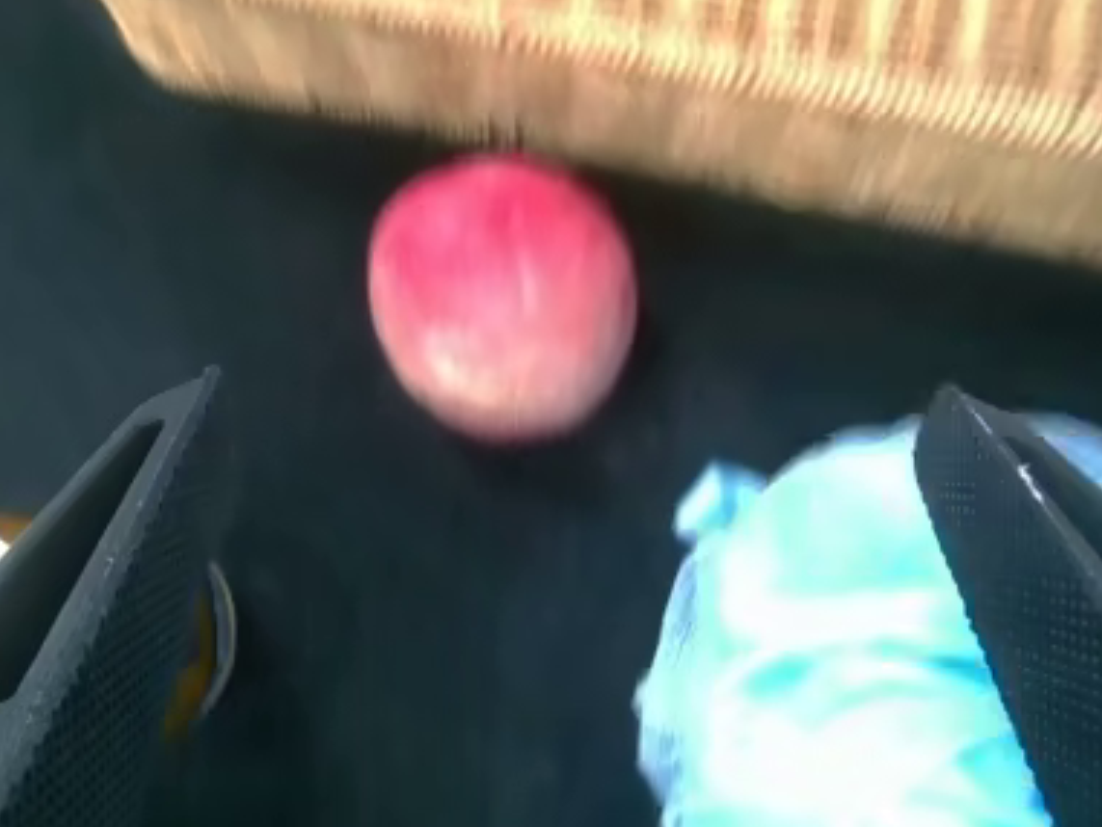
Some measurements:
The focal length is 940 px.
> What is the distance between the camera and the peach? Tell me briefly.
Depth: 21.3 cm.
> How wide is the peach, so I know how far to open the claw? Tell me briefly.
6.6 cm
